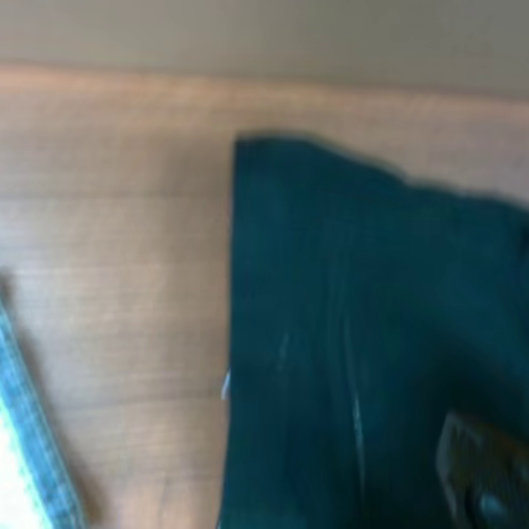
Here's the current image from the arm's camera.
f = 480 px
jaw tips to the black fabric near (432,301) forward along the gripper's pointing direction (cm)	22.1
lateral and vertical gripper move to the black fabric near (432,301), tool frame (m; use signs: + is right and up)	0.156, -0.099
